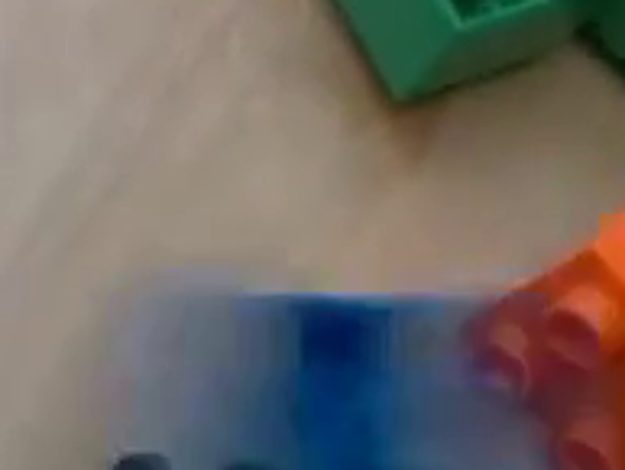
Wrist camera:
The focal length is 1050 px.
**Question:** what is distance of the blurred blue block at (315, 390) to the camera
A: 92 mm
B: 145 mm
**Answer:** B

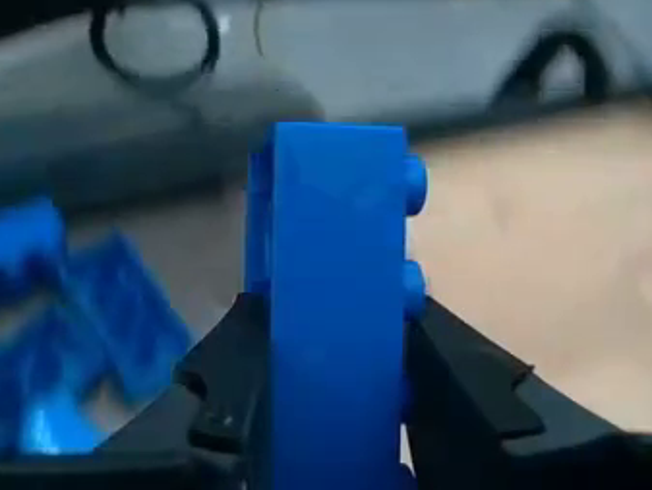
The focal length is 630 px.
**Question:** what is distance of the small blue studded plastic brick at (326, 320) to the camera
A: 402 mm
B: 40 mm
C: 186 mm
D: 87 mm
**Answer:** D

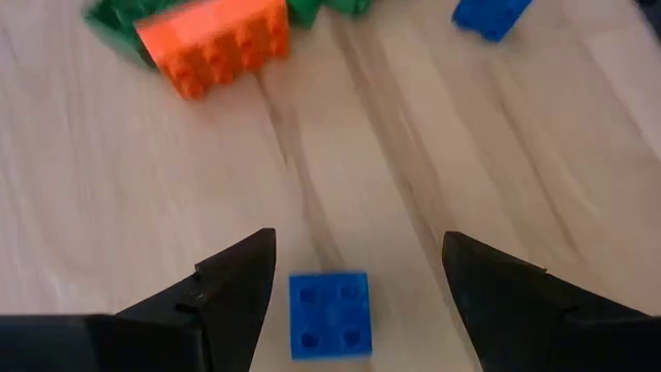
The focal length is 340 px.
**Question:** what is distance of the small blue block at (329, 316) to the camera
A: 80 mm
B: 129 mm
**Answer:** B

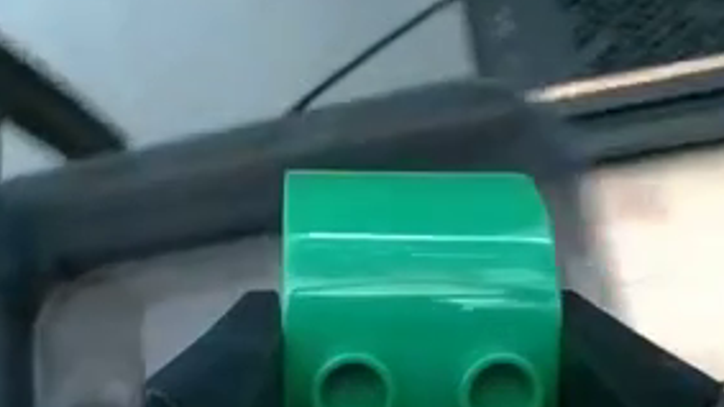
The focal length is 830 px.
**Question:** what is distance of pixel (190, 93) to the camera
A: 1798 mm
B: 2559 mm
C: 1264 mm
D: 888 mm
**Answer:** C

